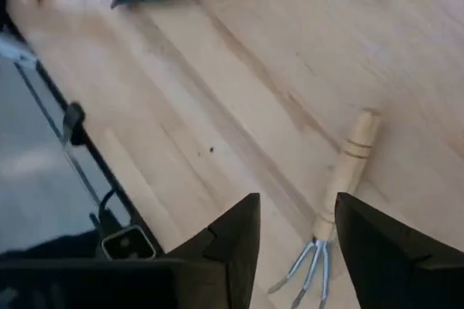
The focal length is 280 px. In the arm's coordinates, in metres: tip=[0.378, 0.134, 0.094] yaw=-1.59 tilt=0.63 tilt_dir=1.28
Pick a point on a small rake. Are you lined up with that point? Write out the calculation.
Small rake: at (347, 163)
Spot straight below the gripper: (363, 162)
Gap right in the image ≈ -0.009 m
Gap up in the image ≈ -0.001 m
Image right, in the arm's axes = (cos(yaw), sin(yaw)) = (cos(-1.59), sin(-1.59)) = (-0.019, -1.000)
Image up, in the arm's axes = (-sin(yaw), cos(yaw)) = (1.000, -0.019)
Move = gap right × image right + gap up × image up = -0.009 × (-0.019, -1.000) + (-0.001) × (1.000, -0.019) = (-0.001, 0.009) m
Target = tip + move = (0.378, 0.134) + (-0.001, 0.009) = (0.377, 0.143) m
Distance to move = √((-0.001)² + 0.009²) = 0.009 m
Lined up (within 0.02 m)? 0.009 < 0.02, so yes
